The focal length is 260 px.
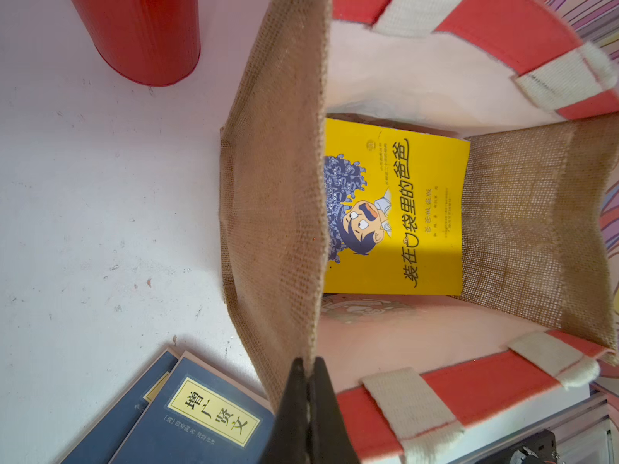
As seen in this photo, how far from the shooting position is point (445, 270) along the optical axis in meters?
0.269

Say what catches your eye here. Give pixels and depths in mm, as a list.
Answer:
- red pen cup (144, 35): 214 mm
- bright yellow book (412, 209): 259 mm

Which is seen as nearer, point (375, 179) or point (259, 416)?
point (375, 179)

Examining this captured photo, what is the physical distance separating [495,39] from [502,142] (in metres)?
0.125

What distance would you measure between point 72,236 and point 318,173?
0.942 feet

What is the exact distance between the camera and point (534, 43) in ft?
0.484

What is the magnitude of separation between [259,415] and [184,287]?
0.153m

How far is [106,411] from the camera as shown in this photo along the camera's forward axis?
0.822ft

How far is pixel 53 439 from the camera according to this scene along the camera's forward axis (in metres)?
0.235

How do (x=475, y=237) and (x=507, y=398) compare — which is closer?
(x=507, y=398)

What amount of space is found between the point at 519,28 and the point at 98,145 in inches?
13.76

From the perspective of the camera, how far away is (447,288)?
10.54 inches

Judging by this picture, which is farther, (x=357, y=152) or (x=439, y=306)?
(x=439, y=306)

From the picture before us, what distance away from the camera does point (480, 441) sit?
0.436 metres

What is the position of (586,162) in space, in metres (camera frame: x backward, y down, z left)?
(-0.195, -0.048, -0.203)

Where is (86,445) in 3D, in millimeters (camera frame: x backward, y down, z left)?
(-239, 186, 208)

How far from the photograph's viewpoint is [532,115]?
0.676 feet

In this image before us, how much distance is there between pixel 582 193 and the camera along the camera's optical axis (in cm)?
19.6
